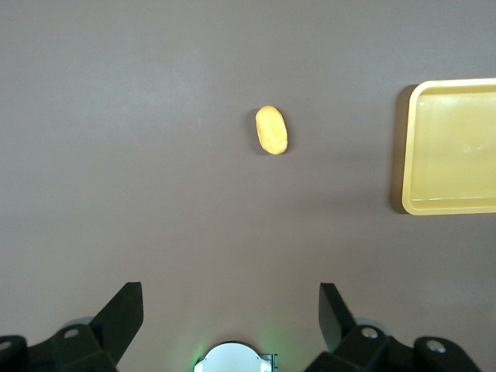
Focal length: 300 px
### How far off is the potato near [271, 129] from the tray near [453, 148]?
Estimated: 14.7 inches.

### Please tell me how long the potato is.
Around 3.5 inches, longest side.

### Width across the potato, please.
I'd put it at 2.0 inches.

